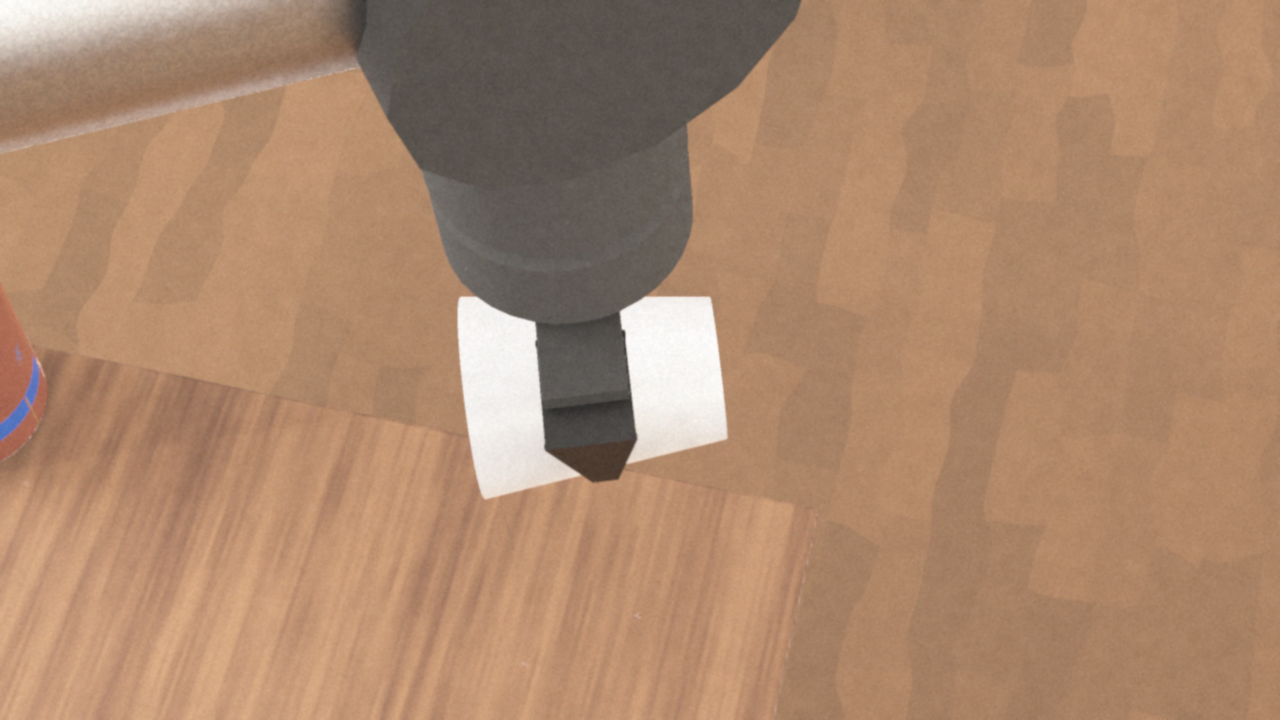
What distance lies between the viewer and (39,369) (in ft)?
3.365

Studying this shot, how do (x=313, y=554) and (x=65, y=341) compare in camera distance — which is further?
(x=65, y=341)

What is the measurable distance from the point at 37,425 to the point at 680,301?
0.426m

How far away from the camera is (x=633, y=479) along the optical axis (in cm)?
101.8

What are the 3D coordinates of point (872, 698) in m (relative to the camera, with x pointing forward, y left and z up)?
(1.655, -0.170, -0.247)

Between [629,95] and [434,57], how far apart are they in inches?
2.37

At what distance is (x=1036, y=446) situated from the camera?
5.757 ft

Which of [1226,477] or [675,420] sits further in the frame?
[1226,477]

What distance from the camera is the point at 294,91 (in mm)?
1923

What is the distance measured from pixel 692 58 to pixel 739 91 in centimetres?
141.6

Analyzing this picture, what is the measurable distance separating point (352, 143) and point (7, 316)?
940 mm

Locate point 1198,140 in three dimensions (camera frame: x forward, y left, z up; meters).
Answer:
(1.894, -0.466, 0.183)

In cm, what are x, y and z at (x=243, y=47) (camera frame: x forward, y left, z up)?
(46.4, 8.1, 6.4)

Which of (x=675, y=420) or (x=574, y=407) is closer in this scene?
(x=574, y=407)

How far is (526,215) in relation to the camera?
0.578m

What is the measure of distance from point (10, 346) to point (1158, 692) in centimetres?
97.2

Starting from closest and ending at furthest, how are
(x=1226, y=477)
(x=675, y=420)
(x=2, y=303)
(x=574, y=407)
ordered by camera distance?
1. (x=574, y=407)
2. (x=675, y=420)
3. (x=2, y=303)
4. (x=1226, y=477)

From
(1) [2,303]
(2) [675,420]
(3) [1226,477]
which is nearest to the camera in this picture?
(2) [675,420]

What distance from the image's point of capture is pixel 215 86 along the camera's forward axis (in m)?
0.474

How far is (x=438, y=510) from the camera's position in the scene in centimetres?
101.1

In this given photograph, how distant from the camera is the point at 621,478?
1.018m

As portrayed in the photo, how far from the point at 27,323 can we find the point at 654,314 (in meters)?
1.212

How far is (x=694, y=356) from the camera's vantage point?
2.295 feet
